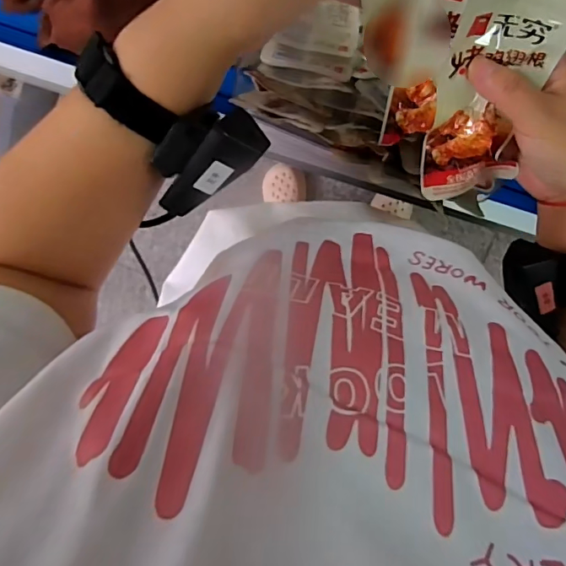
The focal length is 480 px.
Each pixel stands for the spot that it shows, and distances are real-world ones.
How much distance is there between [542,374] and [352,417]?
0.090 m

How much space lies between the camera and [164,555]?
166 millimetres

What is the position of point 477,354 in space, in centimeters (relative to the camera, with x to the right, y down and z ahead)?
(9.0, 3.1, 21.7)

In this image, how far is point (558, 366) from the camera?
0.219 metres

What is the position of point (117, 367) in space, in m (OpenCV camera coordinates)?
(-0.062, 0.030, 0.215)

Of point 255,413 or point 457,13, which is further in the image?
point 457,13

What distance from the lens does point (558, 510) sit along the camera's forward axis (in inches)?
7.02

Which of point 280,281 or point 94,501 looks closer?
point 94,501

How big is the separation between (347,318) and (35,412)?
12.1cm

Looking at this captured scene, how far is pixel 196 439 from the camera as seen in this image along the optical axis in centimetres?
18.6

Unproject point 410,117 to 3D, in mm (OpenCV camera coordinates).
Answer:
(87, -113, 301)

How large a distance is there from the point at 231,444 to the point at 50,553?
5.4 cm

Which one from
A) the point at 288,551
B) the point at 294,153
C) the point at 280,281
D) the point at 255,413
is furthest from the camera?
the point at 294,153

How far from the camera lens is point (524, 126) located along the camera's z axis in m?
0.270

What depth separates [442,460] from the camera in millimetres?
193

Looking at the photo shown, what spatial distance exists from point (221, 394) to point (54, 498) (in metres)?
0.055

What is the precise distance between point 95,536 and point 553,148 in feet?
0.959

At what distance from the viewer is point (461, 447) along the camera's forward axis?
0.642ft

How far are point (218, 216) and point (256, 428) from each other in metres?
0.308

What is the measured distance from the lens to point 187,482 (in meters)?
0.179

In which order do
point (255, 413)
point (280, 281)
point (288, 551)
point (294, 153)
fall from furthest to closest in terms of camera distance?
1. point (294, 153)
2. point (280, 281)
3. point (255, 413)
4. point (288, 551)

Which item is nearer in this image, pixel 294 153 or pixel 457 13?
pixel 457 13

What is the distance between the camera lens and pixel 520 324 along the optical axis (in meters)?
0.232
